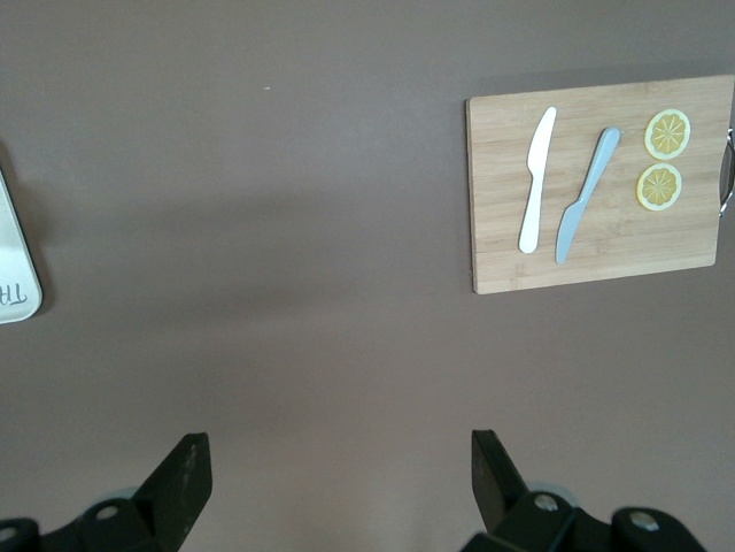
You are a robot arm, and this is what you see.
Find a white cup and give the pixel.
I can't answer that: there isn't a white cup in the photo.

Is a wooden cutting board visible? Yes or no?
yes

